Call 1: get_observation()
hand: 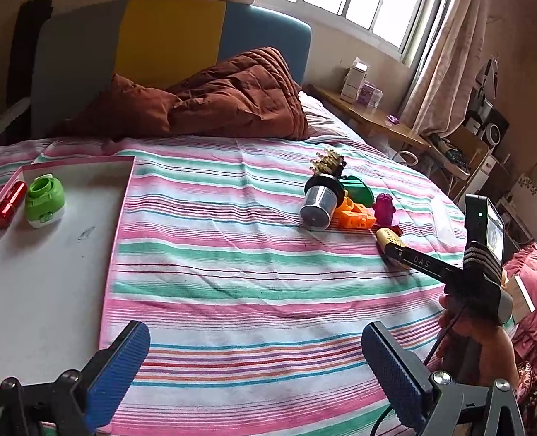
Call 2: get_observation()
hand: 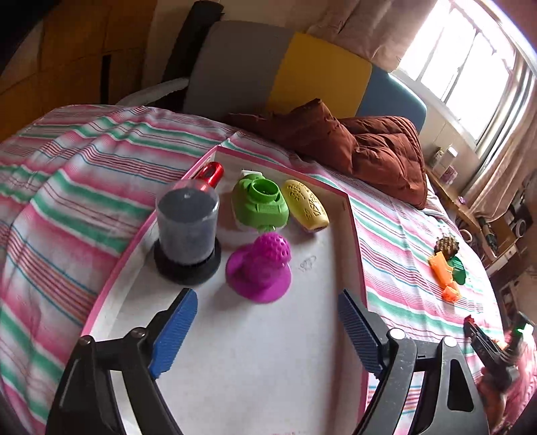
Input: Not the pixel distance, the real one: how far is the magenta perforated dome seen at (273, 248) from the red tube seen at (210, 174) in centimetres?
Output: 11.8cm.
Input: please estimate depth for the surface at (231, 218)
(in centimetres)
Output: 20.7cm.
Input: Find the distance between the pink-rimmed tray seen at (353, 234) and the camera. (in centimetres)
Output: 21.3cm.
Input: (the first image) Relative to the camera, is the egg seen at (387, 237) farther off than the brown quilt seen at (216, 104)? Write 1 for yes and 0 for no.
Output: 0
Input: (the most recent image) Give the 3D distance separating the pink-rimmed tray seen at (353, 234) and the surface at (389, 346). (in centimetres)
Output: 16.4cm.
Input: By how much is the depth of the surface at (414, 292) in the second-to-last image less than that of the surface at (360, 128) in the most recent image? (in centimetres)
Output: 23.2cm.
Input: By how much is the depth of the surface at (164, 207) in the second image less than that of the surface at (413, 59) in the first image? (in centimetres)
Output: 118.3cm.
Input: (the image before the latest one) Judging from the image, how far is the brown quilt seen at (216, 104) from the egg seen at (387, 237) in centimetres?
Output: 36.1cm.
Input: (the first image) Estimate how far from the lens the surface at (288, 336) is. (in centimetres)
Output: 19.8cm.
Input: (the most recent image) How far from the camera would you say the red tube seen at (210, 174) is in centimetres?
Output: 21.0cm.
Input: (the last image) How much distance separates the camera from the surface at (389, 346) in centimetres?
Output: 6.2cm.
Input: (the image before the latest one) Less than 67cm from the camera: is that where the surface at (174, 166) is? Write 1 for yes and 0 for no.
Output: 1
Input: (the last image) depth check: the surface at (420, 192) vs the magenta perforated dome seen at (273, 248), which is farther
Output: The surface at (420, 192).
